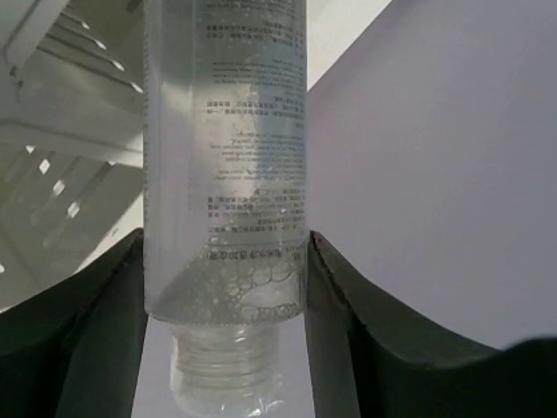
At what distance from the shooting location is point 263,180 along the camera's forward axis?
11.5 centimetres

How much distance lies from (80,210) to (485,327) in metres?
0.37

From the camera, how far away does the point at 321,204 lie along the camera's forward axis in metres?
0.52

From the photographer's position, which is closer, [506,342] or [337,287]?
[337,287]

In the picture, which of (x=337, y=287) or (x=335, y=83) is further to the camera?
(x=335, y=83)

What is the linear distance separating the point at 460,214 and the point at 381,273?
0.09 meters

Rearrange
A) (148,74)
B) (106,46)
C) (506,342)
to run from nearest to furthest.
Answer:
(148,74)
(106,46)
(506,342)

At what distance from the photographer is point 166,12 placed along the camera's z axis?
0.11 m

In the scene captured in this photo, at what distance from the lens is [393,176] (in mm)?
492

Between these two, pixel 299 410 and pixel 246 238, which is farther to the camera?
pixel 299 410

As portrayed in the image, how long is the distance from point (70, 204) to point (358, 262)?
34.1 cm

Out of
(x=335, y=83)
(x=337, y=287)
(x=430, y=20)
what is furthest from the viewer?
(x=335, y=83)

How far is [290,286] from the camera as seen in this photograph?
0.12 m

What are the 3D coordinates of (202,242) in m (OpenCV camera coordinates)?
(-0.017, 0.007, 0.114)

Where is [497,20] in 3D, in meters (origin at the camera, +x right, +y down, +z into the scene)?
(0.193, -0.166, 0.461)

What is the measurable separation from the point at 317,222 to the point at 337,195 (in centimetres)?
3.3

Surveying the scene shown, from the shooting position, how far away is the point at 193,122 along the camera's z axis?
112 millimetres

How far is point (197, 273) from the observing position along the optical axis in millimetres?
114

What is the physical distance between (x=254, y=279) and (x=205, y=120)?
3.6 centimetres

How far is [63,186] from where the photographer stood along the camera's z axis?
0.20 meters

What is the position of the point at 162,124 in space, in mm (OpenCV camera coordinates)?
(-26, -19, 116)

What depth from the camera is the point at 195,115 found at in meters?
0.11

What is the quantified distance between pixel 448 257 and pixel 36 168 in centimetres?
36.4
